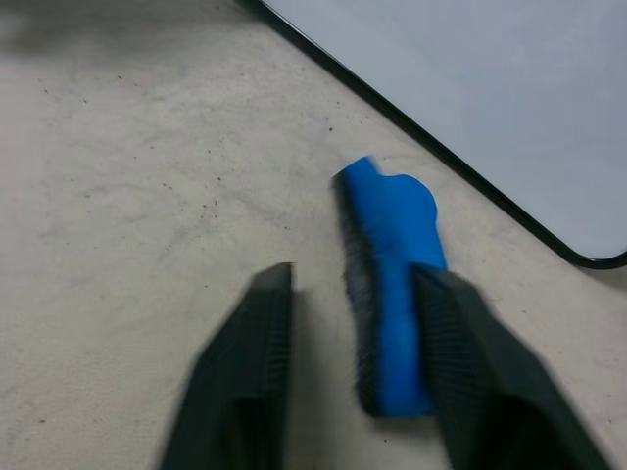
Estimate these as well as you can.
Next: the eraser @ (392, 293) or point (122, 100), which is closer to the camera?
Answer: The eraser @ (392, 293)
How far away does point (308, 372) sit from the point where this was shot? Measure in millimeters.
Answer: 103 millimeters
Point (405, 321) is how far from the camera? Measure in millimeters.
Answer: 87 millimeters
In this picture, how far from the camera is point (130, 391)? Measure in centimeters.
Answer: 9.3 centimeters
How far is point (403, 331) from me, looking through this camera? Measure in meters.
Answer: 0.086 meters
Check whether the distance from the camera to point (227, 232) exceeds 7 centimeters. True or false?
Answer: True
